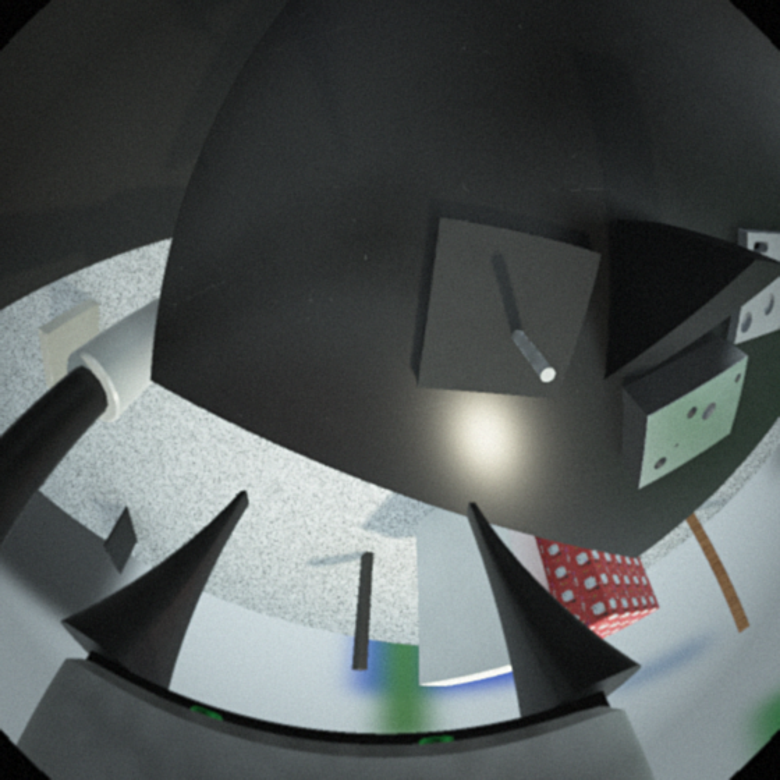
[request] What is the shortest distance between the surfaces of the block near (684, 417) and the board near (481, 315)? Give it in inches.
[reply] 3.2
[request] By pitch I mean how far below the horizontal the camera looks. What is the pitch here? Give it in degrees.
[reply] 57
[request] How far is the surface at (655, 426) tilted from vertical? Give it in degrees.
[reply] 89
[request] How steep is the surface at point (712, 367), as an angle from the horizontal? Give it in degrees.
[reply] 90
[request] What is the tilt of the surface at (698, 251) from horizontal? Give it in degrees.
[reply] 90
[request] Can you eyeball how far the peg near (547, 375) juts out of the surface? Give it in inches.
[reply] 2.2
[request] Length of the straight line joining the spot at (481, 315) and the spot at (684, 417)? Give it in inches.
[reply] 8.8
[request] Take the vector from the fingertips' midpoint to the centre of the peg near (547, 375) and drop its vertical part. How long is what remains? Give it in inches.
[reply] 4.0
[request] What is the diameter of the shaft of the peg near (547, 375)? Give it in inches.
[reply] 0.3
